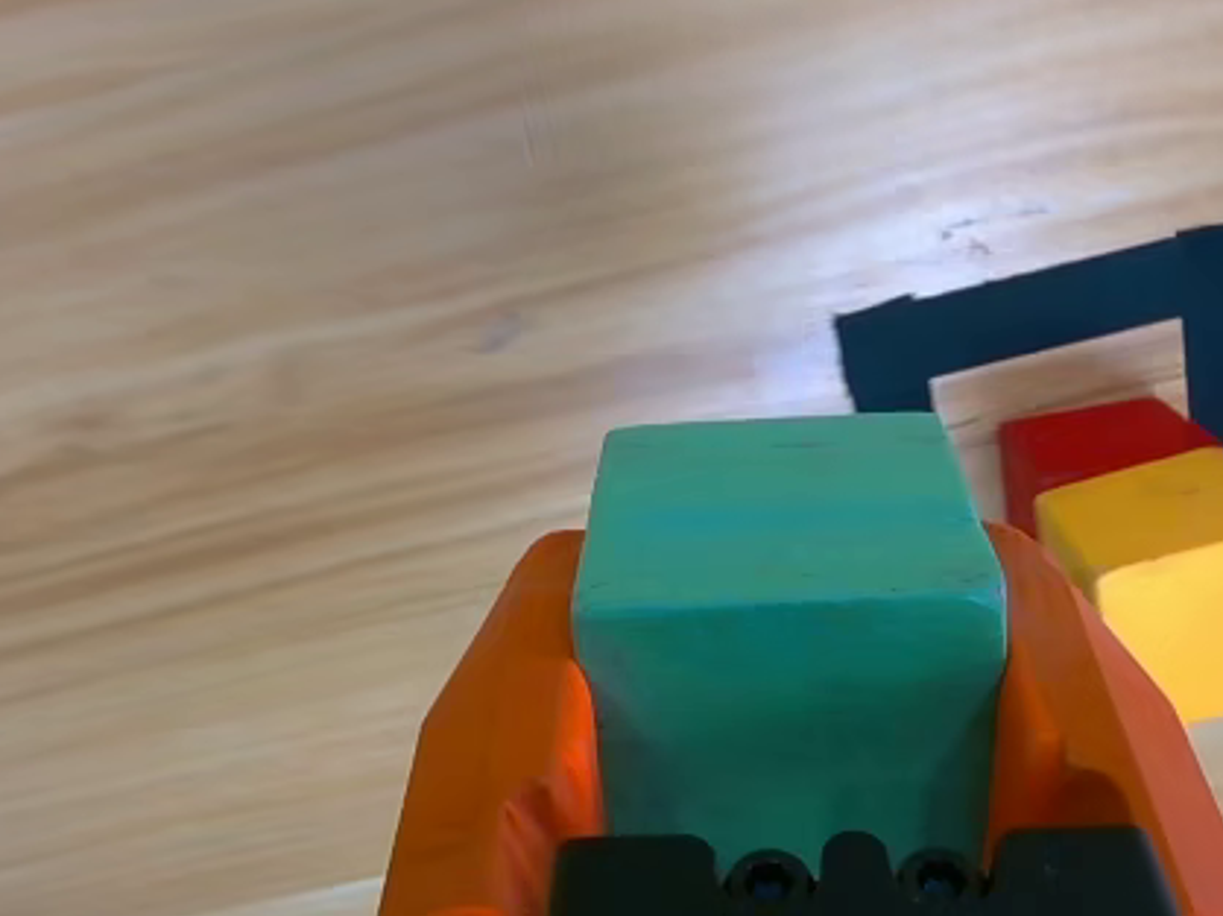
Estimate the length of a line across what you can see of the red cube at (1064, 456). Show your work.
Real size ≈ 4.3 cm
Opposite edges: (1004, 485), (1168, 407)
Apparent size = √((1168 - 1004)² + (485 - 407)²) = 182 px
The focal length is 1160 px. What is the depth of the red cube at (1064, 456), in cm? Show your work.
Depth = focal length × real size / apparent size = 1160 × 4.3 / 182 = 27.4 cm
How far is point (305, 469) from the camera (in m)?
0.285
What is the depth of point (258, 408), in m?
0.279
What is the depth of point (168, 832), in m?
0.323
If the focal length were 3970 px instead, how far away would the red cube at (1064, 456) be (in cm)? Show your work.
Depth = focal length × real size / apparent size = 3970 × 4.3 / 182 = 93.8 cm
